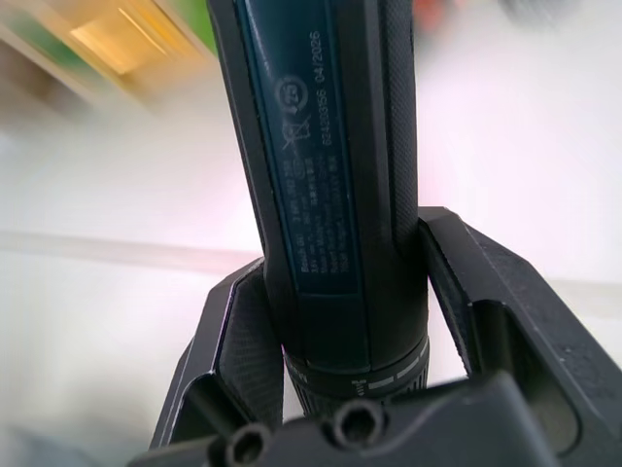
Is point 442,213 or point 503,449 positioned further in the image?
point 442,213

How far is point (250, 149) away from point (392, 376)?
0.182ft

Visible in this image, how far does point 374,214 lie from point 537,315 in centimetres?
2.9

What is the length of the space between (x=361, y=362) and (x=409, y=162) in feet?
0.14

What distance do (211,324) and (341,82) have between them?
4.8cm

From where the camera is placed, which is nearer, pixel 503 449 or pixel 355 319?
pixel 503 449

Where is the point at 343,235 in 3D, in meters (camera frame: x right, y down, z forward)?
(0.006, 0.001, 0.066)

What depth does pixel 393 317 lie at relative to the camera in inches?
2.98

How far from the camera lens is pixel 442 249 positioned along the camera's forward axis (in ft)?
0.22

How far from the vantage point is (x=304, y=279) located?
2.80 inches

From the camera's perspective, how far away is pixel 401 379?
8.3 cm

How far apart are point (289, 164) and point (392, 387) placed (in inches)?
2.12

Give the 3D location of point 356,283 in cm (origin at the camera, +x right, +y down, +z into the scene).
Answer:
(0.8, 1.0, 7.0)

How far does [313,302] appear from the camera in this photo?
7.3 cm

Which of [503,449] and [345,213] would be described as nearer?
[503,449]

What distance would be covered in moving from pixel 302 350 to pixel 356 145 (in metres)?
0.04

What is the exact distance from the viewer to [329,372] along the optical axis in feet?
0.26

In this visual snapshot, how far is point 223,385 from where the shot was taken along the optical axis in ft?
0.20

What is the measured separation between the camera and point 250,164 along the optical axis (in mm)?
67

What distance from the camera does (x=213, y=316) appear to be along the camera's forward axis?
7.2 centimetres

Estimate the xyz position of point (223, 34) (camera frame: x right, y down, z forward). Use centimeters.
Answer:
(-1.4, -3.2, 6.1)
